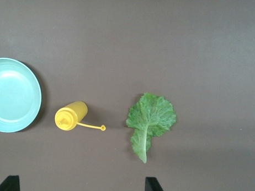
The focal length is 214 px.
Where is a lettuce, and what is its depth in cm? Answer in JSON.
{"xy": [149, 119], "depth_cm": 53.5}
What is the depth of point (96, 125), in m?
0.57
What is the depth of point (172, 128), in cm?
55.6
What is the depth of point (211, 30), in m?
0.51
